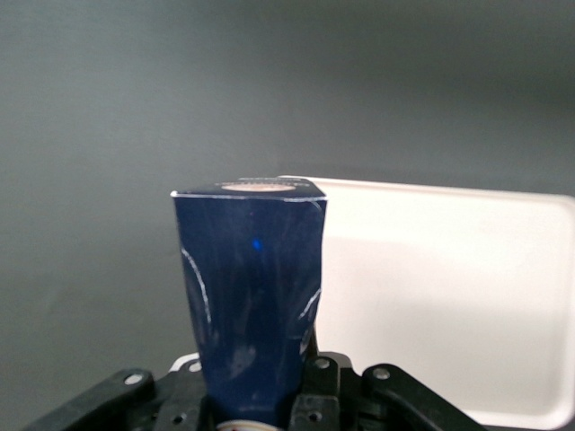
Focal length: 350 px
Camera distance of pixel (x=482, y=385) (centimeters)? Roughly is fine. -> 39 cm
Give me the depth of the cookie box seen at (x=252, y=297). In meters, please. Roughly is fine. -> 0.09 m
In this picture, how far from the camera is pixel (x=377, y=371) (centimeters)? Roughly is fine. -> 11 cm
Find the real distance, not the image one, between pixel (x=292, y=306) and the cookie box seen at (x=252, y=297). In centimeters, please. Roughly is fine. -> 1 cm
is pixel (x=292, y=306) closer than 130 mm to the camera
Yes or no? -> Yes
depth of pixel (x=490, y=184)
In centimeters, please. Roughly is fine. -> 37 cm
